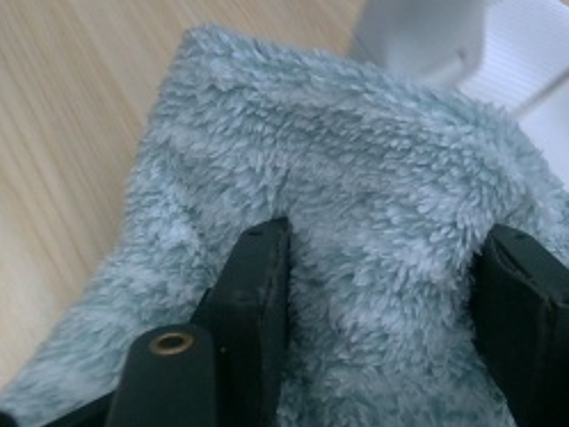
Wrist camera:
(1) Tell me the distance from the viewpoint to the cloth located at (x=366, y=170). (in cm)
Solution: Roughly 9.5 centimeters
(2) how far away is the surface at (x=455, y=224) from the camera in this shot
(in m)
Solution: Roughly 0.090 meters
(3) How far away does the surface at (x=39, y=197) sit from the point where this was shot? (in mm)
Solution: Roughly 122 millimeters
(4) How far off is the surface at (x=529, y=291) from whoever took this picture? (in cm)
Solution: Roughly 7.0 centimeters
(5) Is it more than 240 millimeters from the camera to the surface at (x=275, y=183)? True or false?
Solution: False
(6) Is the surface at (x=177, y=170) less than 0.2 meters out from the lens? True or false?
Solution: True
